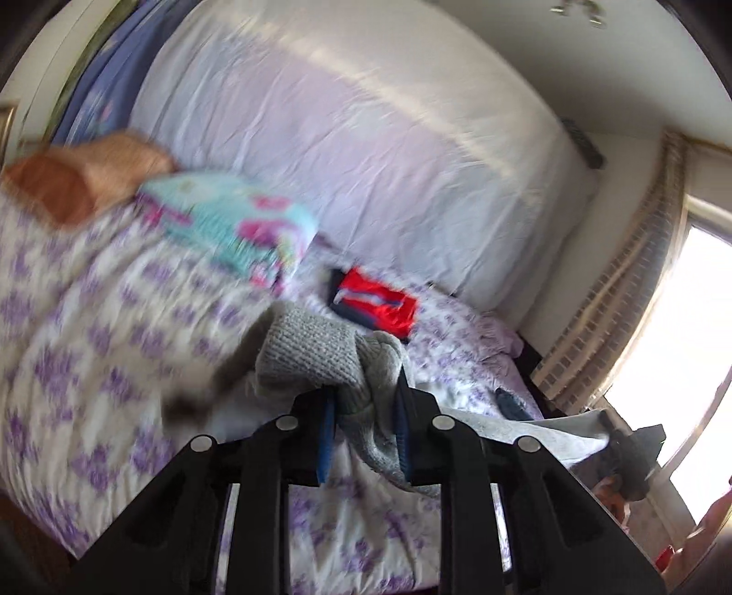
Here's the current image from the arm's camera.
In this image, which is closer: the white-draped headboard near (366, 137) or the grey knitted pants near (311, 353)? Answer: The grey knitted pants.
